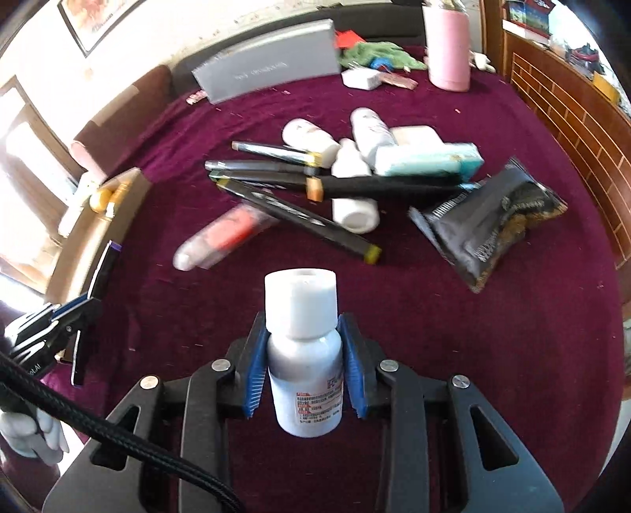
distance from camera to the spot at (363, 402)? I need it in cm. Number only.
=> 6.4
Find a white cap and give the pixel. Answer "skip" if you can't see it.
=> (301, 306)
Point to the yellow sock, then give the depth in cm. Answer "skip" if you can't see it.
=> skip
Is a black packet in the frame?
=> yes
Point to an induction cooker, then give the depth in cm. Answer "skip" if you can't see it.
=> skip
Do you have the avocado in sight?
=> no
